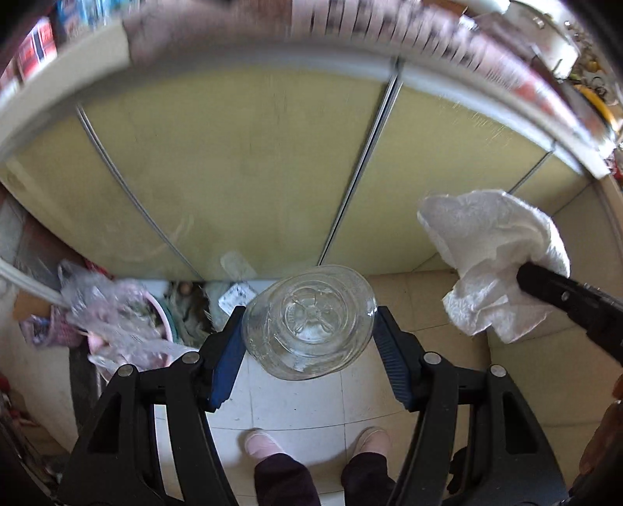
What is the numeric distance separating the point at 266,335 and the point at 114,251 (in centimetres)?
54.4

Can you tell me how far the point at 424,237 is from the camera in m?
0.498

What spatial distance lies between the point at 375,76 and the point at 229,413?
79.2 cm

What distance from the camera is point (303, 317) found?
10.9 centimetres

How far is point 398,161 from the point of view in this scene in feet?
0.893

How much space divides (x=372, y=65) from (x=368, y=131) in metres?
0.080

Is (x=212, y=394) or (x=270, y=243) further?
(x=270, y=243)

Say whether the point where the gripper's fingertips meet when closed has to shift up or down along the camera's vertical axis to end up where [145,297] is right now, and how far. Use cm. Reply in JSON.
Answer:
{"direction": "down", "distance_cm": 9.1}

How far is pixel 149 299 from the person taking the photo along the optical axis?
1.708 ft

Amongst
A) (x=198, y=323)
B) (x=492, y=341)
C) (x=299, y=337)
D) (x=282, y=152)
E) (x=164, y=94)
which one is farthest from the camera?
(x=492, y=341)

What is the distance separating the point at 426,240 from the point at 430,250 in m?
0.074

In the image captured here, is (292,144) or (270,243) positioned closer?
(292,144)

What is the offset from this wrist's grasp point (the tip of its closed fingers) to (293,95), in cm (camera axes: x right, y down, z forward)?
(-1.5, -17.3, 5.1)

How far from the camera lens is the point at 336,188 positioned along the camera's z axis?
12.63 inches

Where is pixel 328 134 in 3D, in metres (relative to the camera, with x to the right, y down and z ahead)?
(0.017, -0.121, 0.230)

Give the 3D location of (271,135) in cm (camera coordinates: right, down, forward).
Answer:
(-4.1, -11.8, 22.4)

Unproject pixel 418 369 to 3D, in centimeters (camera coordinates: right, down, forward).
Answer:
(3.5, 3.9, 6.6)

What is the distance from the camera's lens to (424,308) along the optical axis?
0.745m

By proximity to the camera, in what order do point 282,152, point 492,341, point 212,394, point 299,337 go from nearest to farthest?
point 212,394 → point 299,337 → point 282,152 → point 492,341

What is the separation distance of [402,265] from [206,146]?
2.013ft

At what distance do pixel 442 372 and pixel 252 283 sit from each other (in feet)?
2.210

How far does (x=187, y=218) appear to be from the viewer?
0.349 metres

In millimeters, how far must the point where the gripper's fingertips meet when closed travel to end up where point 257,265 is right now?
458

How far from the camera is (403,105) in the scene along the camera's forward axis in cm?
19.2

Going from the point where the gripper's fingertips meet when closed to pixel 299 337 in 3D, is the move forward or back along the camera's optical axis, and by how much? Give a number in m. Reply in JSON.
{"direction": "back", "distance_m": 0.026}

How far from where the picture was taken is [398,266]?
2.239 feet

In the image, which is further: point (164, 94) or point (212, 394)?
point (164, 94)
